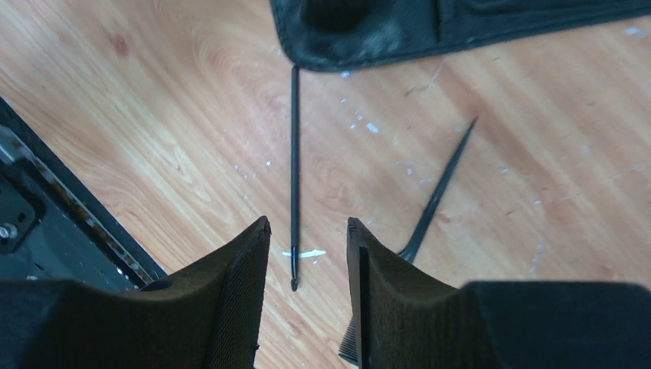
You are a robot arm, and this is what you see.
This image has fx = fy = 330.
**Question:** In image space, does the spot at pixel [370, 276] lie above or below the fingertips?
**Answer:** below

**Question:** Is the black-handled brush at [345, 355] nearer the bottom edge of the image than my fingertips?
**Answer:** yes

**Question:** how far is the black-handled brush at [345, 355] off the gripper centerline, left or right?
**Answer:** right: 2.4 centimetres

